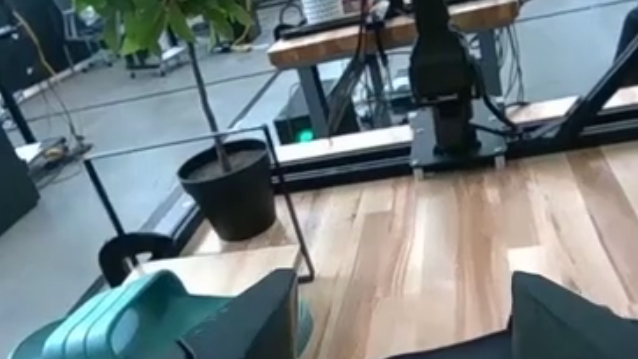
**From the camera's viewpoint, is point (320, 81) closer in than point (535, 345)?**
no

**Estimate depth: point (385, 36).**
191 centimeters

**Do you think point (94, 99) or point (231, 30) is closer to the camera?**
point (231, 30)

